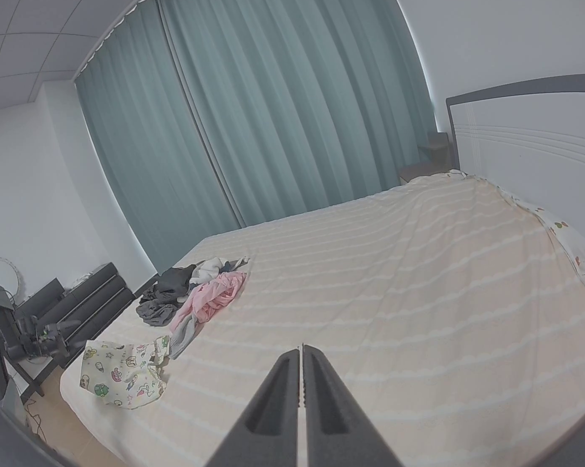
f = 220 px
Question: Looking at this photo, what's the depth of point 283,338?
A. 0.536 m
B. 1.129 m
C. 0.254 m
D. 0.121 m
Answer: A

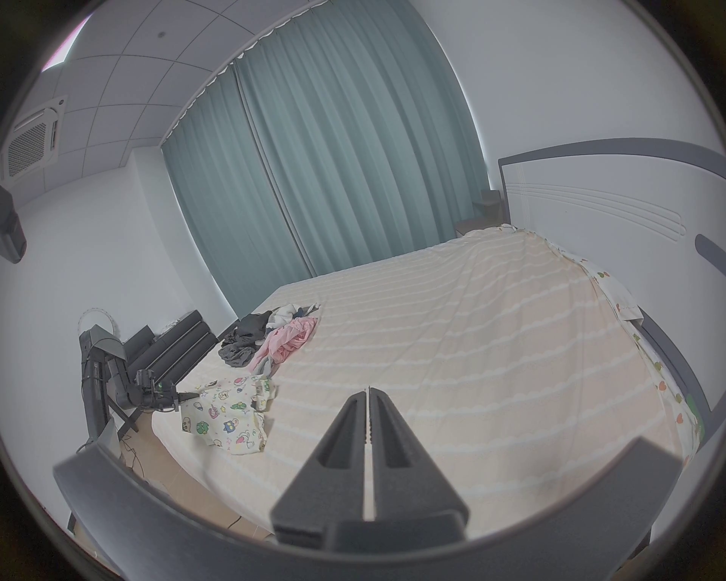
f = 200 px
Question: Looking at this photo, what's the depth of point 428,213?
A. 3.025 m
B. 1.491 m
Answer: B

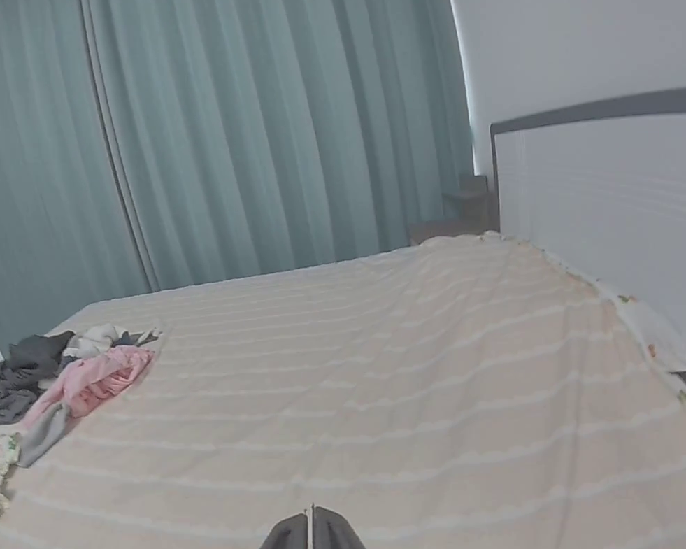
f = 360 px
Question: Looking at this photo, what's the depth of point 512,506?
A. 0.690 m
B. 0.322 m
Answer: B

